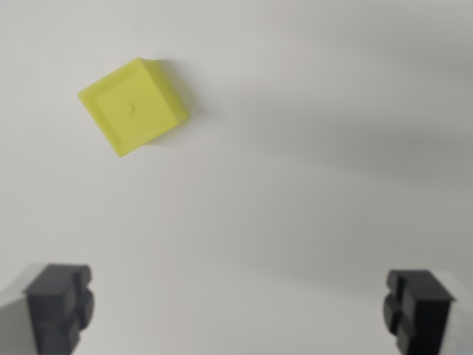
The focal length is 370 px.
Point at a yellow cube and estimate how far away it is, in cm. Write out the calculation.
Pixel: (134, 103)
Opposite edges: (98, 125), (170, 84)
Span in the image = sqrt((170 - 98)**2 + (125 - 84)**2) = 83 px
Actual span ~ 6.7 cm
Distance = focal length * actual span / span in the image = 370 * 6.7 / 83 = 29.9 cm
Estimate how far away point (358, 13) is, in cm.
30.7
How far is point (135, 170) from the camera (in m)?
0.35
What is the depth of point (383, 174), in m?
0.34
